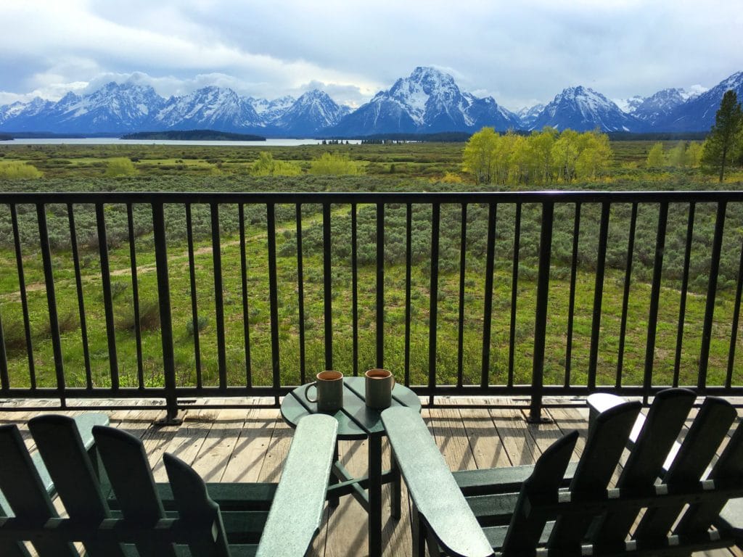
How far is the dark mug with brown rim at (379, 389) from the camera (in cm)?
177.4
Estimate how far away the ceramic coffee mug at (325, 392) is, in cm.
177.8
